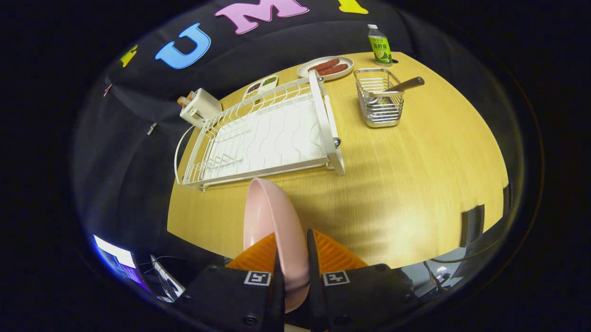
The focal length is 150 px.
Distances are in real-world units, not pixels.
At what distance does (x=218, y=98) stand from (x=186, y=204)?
0.66 metres

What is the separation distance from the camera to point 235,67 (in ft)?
1.80

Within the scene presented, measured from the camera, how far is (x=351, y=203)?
22.2cm

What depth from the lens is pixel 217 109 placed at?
0.52 meters

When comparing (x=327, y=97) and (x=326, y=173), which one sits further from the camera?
(x=327, y=97)

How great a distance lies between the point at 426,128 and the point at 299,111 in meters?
0.29

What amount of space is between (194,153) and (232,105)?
0.32 m

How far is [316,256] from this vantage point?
0.286ft

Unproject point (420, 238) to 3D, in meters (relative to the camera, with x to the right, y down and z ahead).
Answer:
(0.181, 0.119, 0.144)

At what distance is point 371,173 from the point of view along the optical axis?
229 millimetres

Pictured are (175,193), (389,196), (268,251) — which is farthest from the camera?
(175,193)

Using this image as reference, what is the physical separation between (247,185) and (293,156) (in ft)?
0.43

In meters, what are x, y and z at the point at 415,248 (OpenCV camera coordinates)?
(0.174, 0.136, 0.140)

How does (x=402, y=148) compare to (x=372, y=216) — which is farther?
(x=402, y=148)

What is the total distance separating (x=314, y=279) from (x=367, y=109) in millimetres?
287

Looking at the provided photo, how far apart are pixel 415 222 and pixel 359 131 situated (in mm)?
214

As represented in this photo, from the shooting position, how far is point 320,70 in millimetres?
408

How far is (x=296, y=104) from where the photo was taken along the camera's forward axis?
37.9cm

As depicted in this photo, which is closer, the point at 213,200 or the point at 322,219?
the point at 322,219

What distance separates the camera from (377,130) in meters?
0.26

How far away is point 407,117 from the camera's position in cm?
24.0

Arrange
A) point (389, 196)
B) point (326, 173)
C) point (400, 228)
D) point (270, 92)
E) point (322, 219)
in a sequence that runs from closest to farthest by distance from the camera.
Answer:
1. point (400, 228)
2. point (389, 196)
3. point (322, 219)
4. point (326, 173)
5. point (270, 92)

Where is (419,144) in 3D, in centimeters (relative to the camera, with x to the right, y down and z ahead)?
(22.0, -4.7, 20.8)
